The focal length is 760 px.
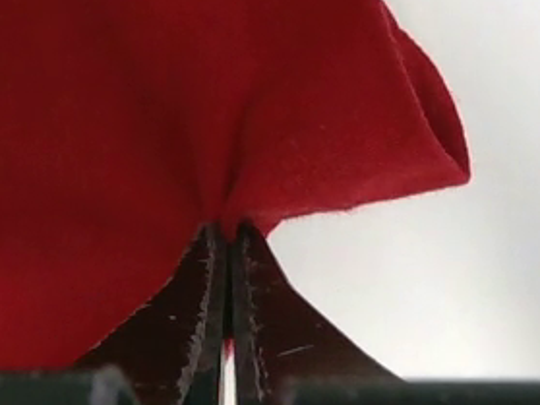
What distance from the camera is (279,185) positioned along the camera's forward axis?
0.501 feet

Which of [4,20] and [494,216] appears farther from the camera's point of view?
[494,216]

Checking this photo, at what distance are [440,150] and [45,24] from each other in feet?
0.273

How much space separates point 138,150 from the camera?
0.523 feet

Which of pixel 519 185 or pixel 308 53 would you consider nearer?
pixel 308 53

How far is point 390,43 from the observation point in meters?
0.147

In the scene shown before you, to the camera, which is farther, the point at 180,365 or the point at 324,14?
the point at 324,14

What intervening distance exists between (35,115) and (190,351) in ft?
0.284

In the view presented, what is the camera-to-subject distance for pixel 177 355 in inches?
3.38

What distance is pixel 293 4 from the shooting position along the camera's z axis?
151mm

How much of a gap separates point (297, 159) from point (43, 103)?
54 mm

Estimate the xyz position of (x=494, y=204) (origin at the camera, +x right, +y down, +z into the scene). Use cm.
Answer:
(5.4, 0.0, 18.4)

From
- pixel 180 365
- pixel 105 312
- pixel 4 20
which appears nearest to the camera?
pixel 180 365

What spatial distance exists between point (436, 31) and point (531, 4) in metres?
0.022

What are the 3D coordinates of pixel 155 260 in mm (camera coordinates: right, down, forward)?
(-25, 13, 167)

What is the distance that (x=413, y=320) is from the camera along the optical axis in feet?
0.639

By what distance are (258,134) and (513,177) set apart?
6.6 centimetres

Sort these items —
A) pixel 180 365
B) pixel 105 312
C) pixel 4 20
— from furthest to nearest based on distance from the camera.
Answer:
pixel 105 312
pixel 4 20
pixel 180 365

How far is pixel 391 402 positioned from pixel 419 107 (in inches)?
4.72

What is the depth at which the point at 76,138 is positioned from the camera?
15.8 cm

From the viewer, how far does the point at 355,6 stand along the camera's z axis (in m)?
0.148

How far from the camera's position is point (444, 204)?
18.2cm

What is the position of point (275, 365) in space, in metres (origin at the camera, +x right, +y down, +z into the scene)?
(0.001, 0.017, 0.083)
